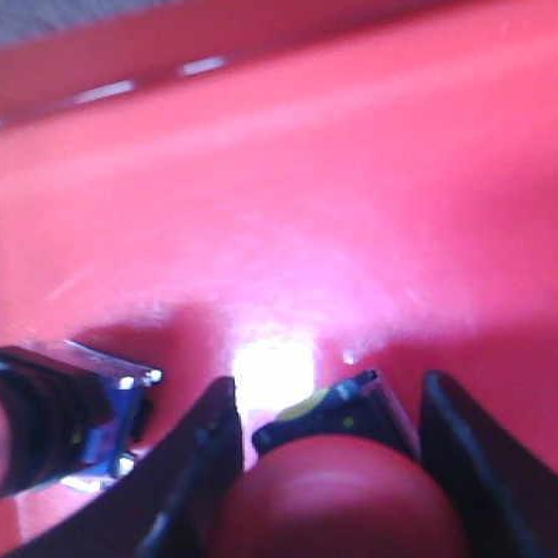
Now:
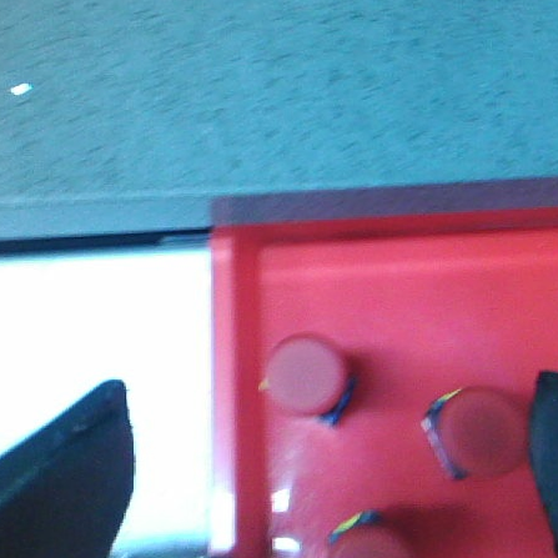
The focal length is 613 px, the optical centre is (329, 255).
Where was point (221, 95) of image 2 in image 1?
out of view
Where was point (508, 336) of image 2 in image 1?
[456, 228]
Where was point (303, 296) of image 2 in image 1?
[56, 219]
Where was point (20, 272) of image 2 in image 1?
out of view
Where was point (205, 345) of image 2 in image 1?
out of view
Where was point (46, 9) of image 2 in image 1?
out of view
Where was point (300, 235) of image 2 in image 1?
out of view
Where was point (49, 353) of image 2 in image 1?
out of view
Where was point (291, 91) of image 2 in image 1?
out of view
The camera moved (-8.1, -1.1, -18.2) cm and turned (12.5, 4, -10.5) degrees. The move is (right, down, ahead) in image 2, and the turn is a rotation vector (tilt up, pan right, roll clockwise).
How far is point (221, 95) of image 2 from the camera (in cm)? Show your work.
Match in image 1: out of view, so can't triangulate
Depth ≈ 30.3 cm
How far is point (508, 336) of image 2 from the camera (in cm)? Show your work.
Match in image 1: (456, 228)
Lens distortion: small
Corrected for the turn = (456, 228) rotated by (-12.5, -4, 10.5) degrees = (404, 382)
Shift in x = 404 - 508 = -104 px
Pixels from centre = 404 - 329 = 75 px
Depth = (focal length · move right - pixels from centre · move ahead) / shift = (613 · (-8.1) - 75 · (-18.2)) / (-104) = (-4965.3 - (-1365)) / (-104) = -3600.3 / (-104) = 34.6 cm
